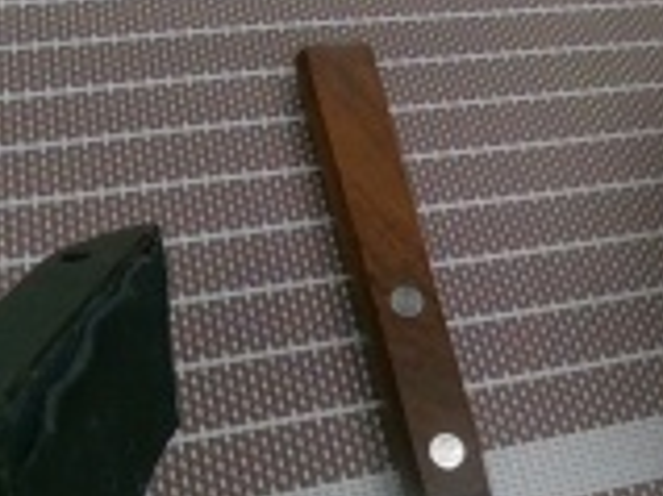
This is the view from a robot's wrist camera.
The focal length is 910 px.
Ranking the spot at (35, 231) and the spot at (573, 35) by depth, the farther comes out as the spot at (573, 35).
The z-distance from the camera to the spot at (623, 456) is 15.8 centimeters.
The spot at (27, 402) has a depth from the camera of 7.1 centimeters.
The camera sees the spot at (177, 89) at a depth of 19.4 centimeters.
